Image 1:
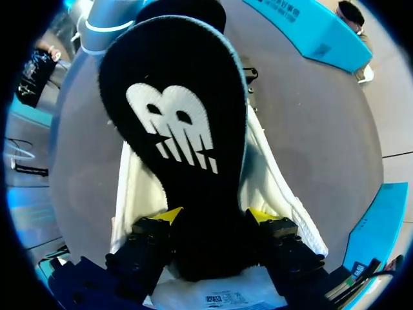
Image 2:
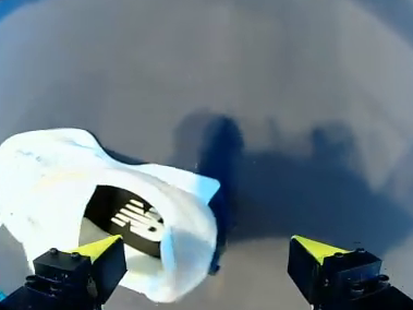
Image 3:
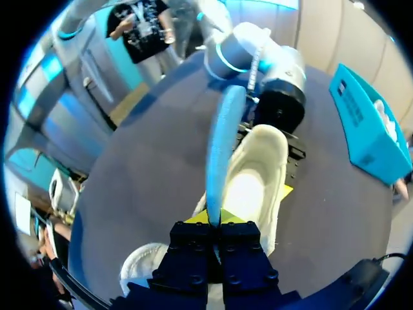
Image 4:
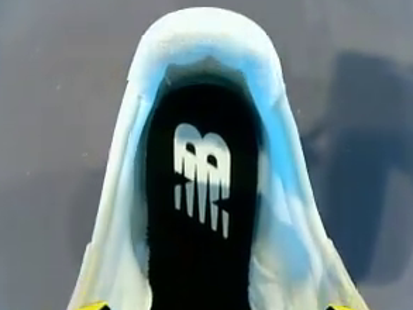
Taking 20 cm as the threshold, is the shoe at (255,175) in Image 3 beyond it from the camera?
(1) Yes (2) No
(2)
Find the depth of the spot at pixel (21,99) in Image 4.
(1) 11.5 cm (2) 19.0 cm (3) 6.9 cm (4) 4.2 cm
(2)
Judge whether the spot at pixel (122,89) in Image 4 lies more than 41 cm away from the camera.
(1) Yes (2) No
(2)
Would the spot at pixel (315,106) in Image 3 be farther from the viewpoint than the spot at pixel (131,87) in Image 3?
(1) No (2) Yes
(1)
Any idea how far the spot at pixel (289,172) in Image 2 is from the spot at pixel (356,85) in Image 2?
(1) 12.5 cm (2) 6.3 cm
(1)
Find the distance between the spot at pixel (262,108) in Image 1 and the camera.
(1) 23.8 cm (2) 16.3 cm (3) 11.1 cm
(2)
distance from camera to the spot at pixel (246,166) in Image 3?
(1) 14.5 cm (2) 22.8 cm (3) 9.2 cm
(1)
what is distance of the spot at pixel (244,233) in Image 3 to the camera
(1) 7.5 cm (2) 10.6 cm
(1)
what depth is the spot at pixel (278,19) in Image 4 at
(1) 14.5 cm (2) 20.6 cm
(2)
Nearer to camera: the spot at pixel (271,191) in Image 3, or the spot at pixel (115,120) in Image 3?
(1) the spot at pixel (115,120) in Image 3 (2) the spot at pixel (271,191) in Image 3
(2)
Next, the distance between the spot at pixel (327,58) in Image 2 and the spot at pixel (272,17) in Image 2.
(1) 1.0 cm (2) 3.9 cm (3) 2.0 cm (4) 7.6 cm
(4)
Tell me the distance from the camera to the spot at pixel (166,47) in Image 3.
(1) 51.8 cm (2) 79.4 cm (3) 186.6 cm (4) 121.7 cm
(2)
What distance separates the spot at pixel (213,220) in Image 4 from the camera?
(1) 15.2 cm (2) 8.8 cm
(1)
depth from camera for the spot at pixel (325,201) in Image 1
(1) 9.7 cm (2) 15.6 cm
(2)
